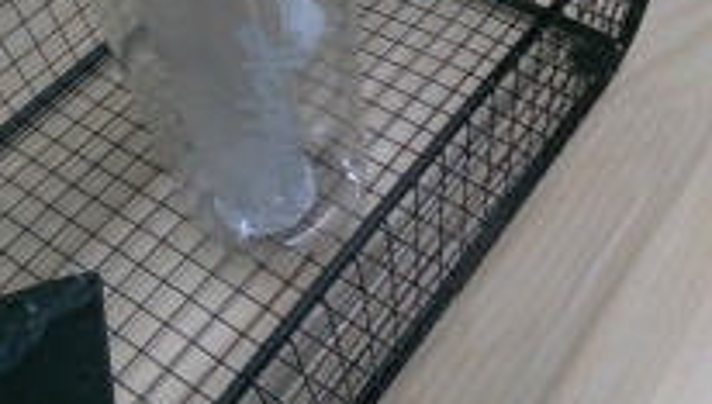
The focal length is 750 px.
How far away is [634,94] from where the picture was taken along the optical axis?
337mm

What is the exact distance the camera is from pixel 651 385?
261 mm

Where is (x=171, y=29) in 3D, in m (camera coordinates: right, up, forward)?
(-0.044, 0.041, 0.186)

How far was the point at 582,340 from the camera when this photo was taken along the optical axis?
10.75 inches

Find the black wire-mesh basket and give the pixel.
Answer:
[475,150]

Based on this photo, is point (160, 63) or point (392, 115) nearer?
point (160, 63)

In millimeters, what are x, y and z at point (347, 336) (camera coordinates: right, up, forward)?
(-3, -51, 279)

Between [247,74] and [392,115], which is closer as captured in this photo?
[247,74]

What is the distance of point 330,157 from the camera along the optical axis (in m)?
0.251

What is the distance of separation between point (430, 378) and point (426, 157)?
0.352 feet

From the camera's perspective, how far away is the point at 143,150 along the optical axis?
0.339 metres

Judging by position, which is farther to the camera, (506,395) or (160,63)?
(506,395)

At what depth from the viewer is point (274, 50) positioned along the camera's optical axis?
0.198 meters

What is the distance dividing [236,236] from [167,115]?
0.228ft

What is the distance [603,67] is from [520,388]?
0.157m

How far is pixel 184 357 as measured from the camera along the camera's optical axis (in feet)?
0.920

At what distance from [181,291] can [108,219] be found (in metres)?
0.051

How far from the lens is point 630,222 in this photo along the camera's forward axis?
30.0cm
